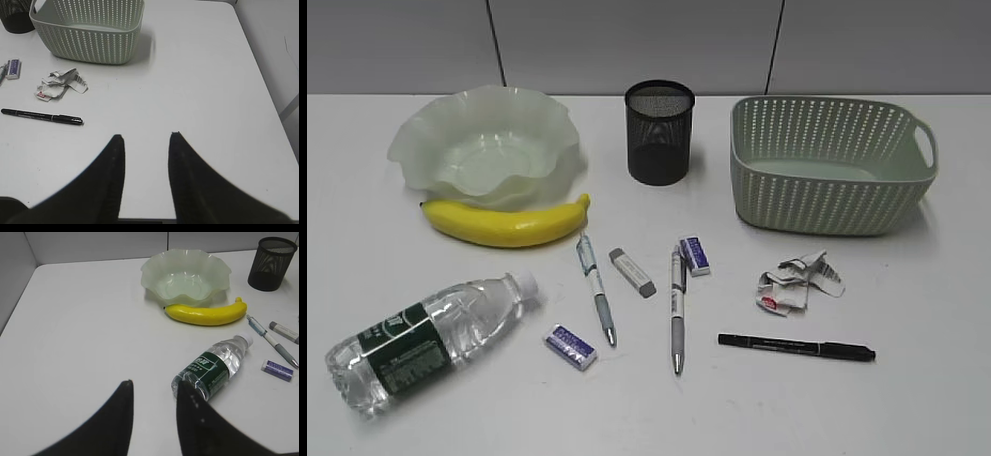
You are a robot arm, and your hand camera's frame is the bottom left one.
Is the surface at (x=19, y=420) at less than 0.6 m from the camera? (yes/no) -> yes
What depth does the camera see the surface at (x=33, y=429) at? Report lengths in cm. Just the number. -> 35.1
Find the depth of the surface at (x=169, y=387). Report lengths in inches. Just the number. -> 15.3
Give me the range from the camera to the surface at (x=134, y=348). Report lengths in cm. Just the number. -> 45.4
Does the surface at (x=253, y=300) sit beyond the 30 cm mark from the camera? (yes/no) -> yes
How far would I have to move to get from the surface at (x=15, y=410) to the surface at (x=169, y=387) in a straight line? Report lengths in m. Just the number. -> 0.253
